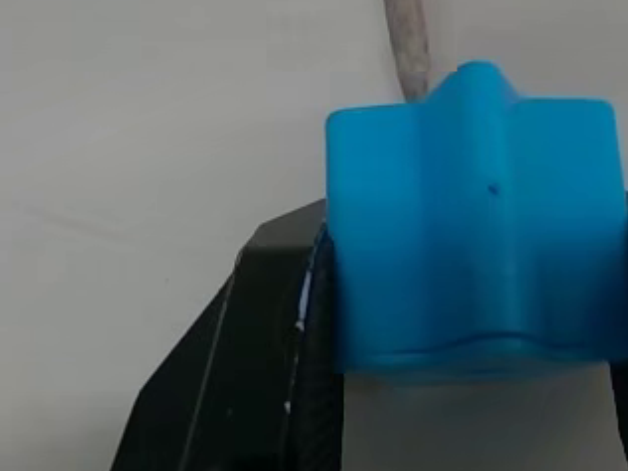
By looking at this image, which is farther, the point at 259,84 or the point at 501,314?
the point at 259,84

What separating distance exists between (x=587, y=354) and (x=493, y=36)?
49 mm

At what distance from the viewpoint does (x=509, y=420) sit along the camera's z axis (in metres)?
0.086

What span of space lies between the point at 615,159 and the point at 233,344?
42mm

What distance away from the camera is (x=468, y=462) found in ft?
0.275

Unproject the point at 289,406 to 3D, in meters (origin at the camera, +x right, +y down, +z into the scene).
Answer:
(-0.002, 0.013, 0.062)

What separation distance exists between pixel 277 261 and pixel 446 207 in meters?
0.017

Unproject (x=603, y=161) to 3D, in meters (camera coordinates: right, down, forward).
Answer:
(0.030, -0.007, 0.077)

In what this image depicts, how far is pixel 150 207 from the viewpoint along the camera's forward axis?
10.4 cm

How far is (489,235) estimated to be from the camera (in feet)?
0.235

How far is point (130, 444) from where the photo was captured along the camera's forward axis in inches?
2.54

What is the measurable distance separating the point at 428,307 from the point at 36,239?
0.181ft

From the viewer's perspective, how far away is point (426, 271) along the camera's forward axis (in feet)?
0.249

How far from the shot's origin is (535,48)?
10.2 centimetres

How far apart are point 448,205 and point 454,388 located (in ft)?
0.080

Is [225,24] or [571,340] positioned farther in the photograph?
[225,24]

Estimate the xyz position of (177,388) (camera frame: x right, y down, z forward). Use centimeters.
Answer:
(-1.1, 1.2, 6.7)

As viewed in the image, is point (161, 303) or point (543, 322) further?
point (161, 303)

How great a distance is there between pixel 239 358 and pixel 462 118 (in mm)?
31

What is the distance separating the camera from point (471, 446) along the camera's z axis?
0.278 feet

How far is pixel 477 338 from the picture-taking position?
0.232ft
